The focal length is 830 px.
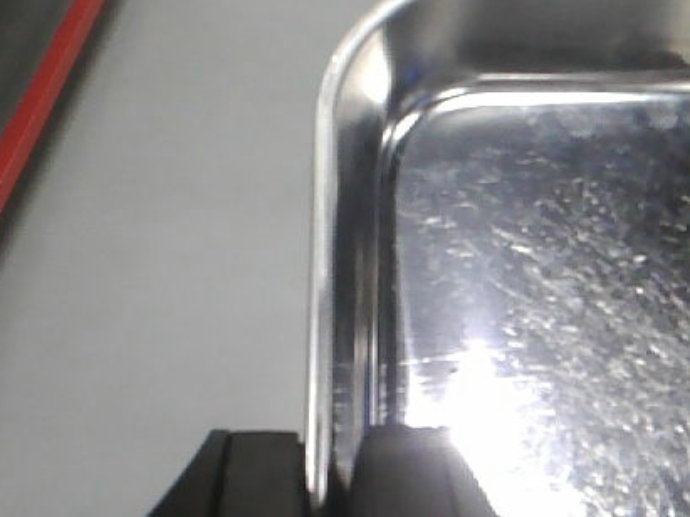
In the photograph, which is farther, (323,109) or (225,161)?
(225,161)

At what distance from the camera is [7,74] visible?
1.67m

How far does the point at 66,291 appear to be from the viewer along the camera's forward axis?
4.470 feet

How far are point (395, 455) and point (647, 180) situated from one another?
0.15 meters

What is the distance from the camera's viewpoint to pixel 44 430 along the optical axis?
121.9cm

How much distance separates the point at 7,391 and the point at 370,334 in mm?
1193

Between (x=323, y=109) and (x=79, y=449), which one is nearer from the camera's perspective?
(x=323, y=109)

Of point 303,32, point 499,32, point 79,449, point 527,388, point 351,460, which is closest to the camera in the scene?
point 351,460

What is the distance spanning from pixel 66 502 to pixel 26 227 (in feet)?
1.69

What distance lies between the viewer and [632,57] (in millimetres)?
234

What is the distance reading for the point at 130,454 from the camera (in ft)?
3.92

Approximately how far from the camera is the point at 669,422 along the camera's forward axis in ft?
0.65

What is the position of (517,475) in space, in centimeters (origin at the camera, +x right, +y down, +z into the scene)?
(3.9, 4.9, 18.9)

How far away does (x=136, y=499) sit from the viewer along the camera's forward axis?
115.6 centimetres

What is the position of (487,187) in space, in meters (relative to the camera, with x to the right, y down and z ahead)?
(0.038, -0.019, 0.224)

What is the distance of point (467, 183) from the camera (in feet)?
0.73

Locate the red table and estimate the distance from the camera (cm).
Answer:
[0, 160], 131.9 cm

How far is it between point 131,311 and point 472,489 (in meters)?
1.28
